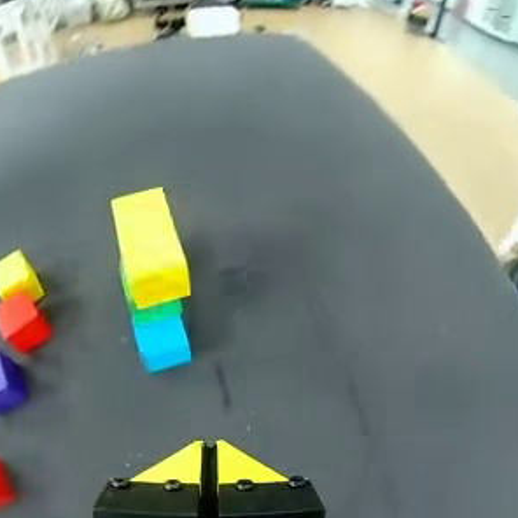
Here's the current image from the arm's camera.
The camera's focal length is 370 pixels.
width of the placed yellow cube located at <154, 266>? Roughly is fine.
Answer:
Approximately 3 cm
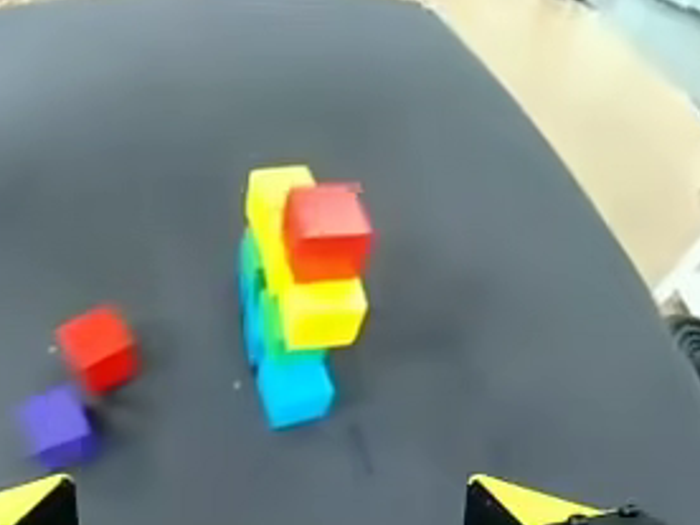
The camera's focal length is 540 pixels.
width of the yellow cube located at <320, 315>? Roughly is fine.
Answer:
Approximately 4 cm
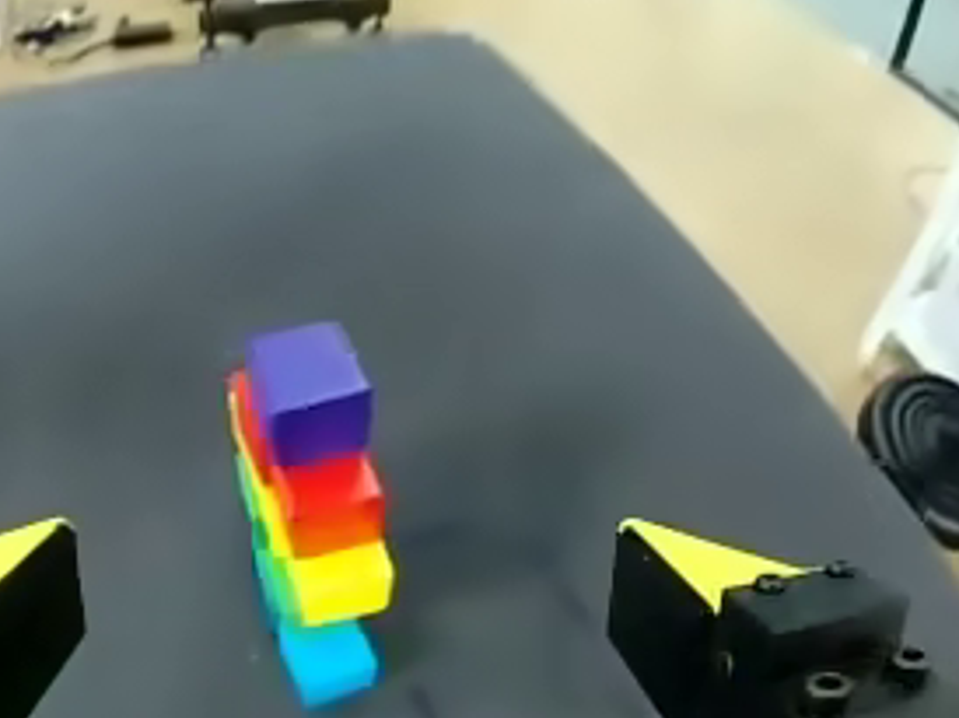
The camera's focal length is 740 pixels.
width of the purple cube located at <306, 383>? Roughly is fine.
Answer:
Approximately 3 cm
